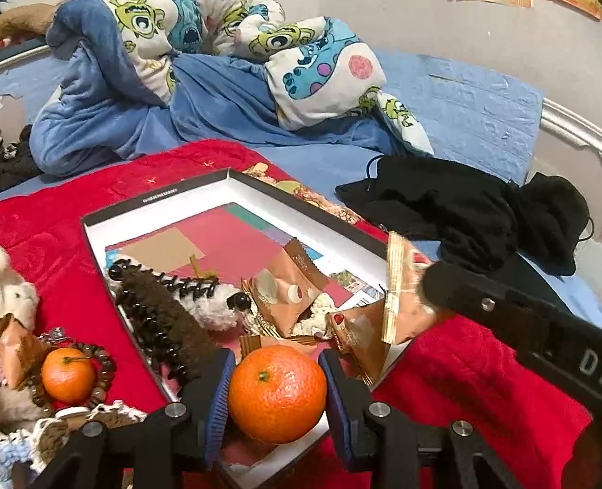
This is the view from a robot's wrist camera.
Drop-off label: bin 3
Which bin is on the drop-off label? The label says bin 3.
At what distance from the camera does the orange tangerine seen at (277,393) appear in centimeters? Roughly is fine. From the look of it, the orange tangerine seen at (277,393) is 8 cm from the camera.
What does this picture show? A robotic gripper holds an orange fruit above an open box lid of assorted items on a red blanket.
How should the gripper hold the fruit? Grip it gently around its sides so the soft fruit isn't crushed or bruised.
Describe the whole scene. A dark gripper holds an orange citrus fruit over a shallow box lid containing shiny wrapped packets and fuzzy items with dark beads. The lid rests on a red blanket, with another orange fruit and some plush items to the left. Behind it are a rumpled blue blanket with a cartoon print and a pile of black fabric.
